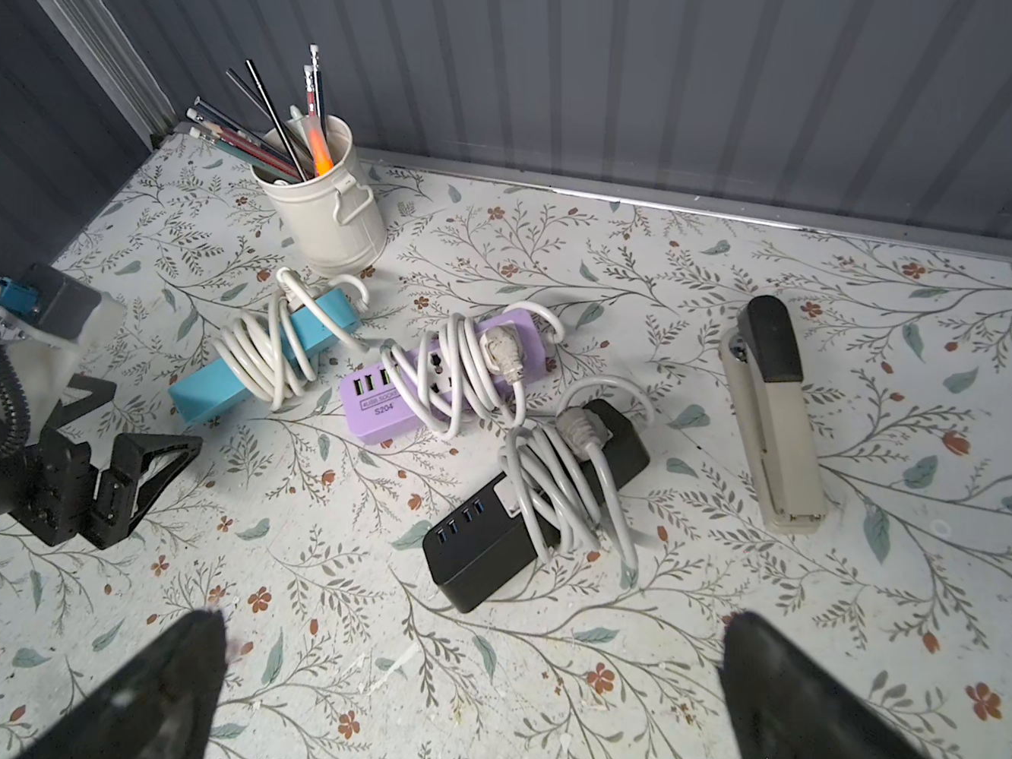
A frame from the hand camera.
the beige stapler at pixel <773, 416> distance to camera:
339 mm.
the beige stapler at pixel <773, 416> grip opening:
49 mm.
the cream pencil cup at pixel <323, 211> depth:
455 mm.
